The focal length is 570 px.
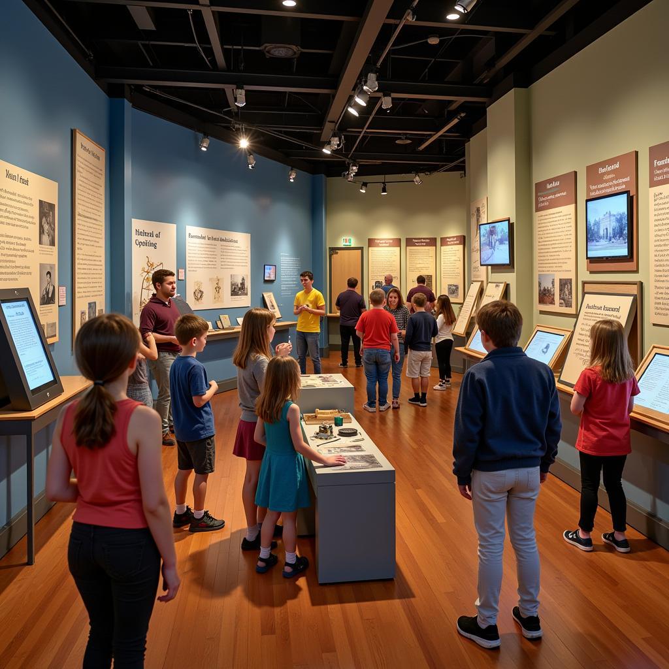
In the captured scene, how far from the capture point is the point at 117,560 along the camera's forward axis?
164cm

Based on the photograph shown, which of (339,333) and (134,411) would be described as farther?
(339,333)

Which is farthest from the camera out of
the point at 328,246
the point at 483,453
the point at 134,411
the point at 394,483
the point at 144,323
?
the point at 328,246

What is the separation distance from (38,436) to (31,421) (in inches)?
42.0

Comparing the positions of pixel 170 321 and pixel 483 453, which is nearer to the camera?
pixel 483 453

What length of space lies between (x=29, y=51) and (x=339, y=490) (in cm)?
393

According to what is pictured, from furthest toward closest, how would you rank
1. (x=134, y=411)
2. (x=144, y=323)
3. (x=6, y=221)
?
(x=144, y=323) > (x=6, y=221) > (x=134, y=411)

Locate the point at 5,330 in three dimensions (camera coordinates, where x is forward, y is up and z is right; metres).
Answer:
(3.25, 0.02, -1.89)

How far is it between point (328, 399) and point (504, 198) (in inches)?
139

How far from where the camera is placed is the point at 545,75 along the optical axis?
5.84m

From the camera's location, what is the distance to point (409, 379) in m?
10.2

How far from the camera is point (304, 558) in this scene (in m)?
3.33

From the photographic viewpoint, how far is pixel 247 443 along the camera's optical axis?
3.49 meters

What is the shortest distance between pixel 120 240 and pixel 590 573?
227 inches

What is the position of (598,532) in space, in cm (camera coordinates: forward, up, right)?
(381, -133, 178)

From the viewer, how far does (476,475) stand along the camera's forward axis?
253 cm

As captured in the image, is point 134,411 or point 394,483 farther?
point 394,483

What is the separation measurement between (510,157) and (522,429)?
15.5 feet

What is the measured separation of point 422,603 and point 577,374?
2471 millimetres

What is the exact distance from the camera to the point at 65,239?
5043 mm

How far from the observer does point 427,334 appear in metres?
7.75

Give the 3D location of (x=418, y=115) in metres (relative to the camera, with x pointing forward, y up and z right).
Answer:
(9.88, 3.82, 1.47)

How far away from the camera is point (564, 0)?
4.92m
